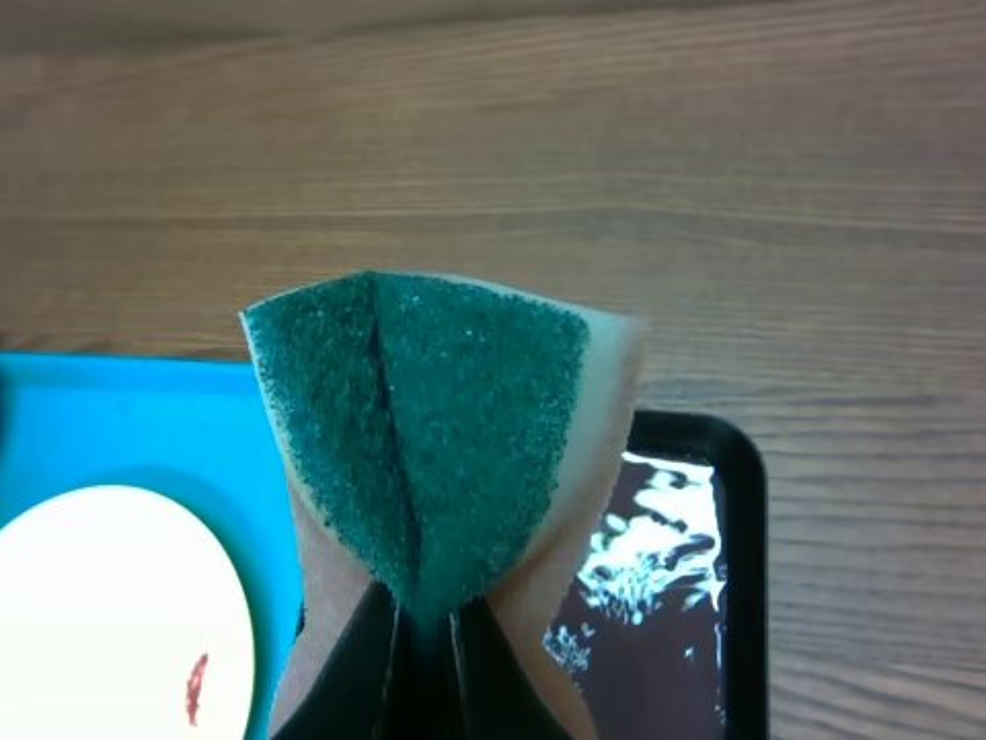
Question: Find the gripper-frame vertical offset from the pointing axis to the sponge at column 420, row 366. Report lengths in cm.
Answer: up by 3.1 cm

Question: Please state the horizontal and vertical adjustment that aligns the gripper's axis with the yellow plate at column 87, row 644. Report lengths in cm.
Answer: left by 17.2 cm, down by 19.8 cm

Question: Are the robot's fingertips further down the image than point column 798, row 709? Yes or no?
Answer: no

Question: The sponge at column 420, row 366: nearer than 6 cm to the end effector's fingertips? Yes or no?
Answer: yes

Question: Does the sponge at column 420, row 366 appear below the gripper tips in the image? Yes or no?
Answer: no

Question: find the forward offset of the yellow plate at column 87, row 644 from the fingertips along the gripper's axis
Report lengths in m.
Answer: about 0.176 m

